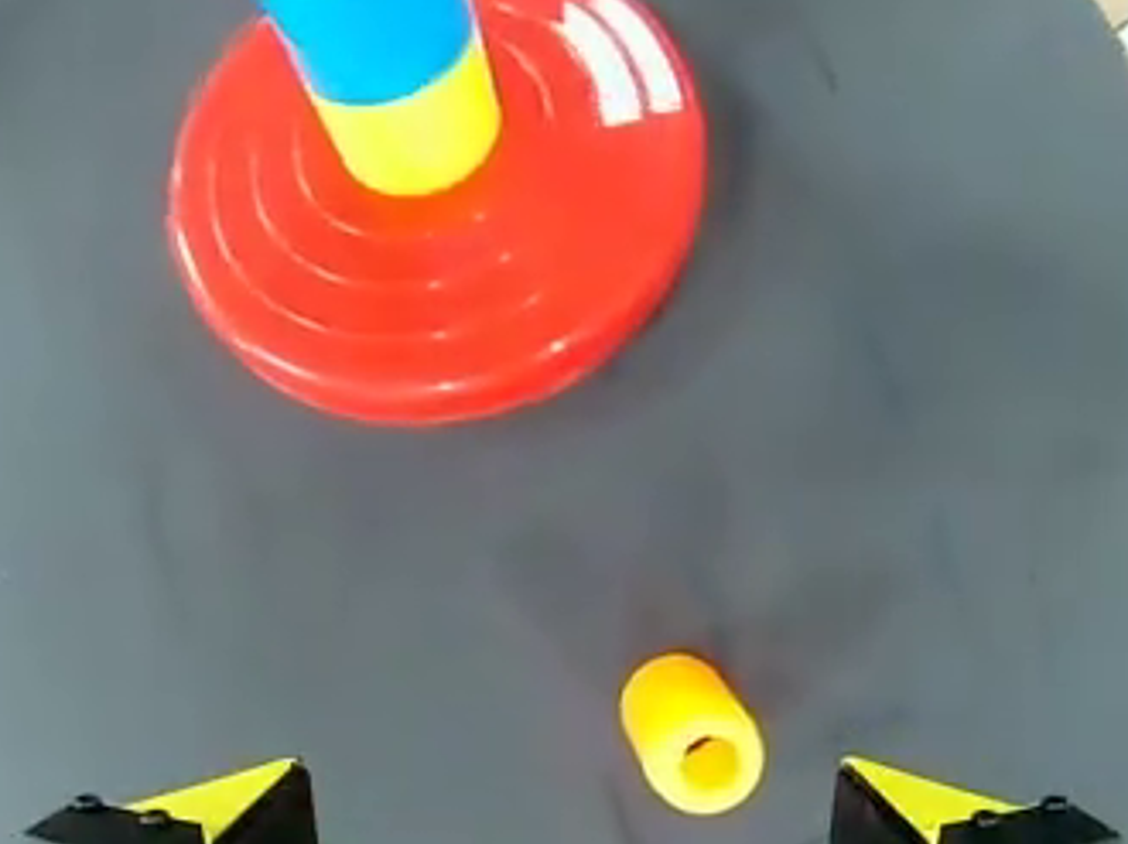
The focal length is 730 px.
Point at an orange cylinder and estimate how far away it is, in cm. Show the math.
Position in the image: (695, 736)
Endpoints: (636, 761), (743, 708)
Apparent size = sqrt((743 - 636)^2 + (761 - 708)^2) = 119 px
True size: about 2.8 cm
Distance from the camera = focal length * true size / apparent size = 730 * 2.8 / 119 = 17.2 cm
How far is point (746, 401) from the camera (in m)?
0.211
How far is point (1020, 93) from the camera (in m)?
0.213
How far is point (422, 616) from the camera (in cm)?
20.8
